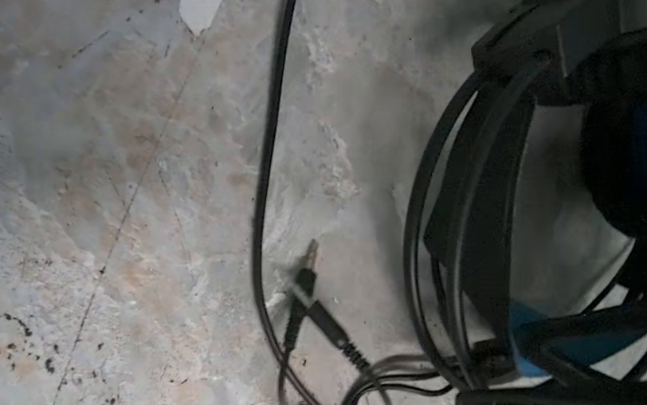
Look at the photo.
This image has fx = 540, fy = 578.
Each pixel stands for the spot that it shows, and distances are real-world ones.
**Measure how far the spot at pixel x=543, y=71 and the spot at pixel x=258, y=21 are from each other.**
4.5 inches

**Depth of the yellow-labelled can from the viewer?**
I can't spot any yellow-labelled can.

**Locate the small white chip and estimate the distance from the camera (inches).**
x=200, y=9, 8.9 inches

